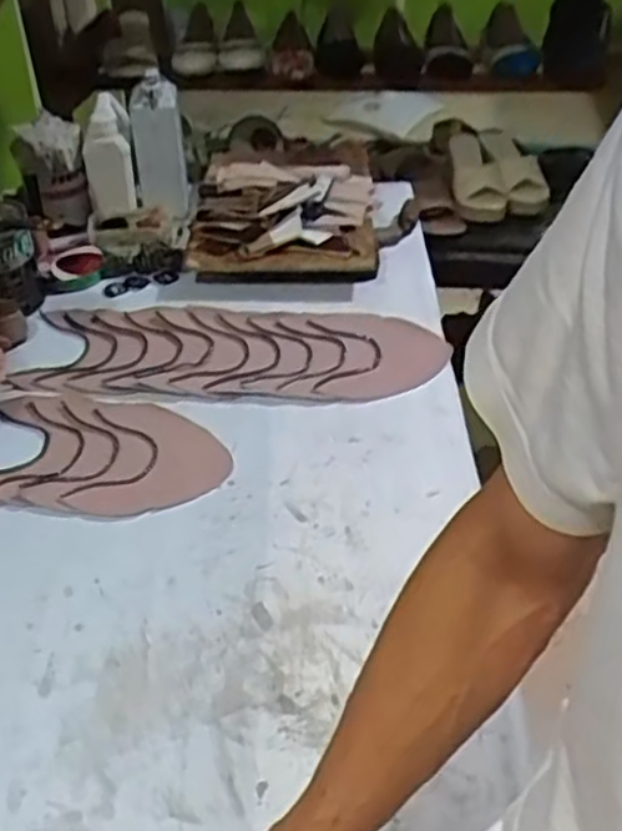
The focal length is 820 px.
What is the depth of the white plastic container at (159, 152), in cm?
122.2
